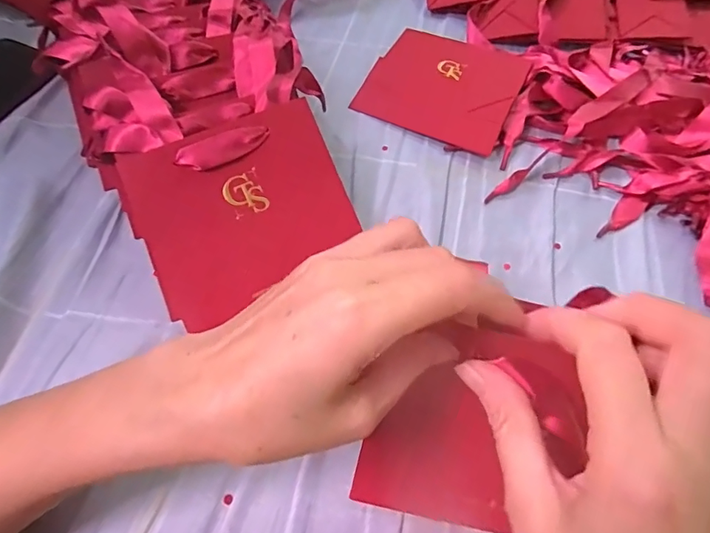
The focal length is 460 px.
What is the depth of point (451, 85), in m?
0.46
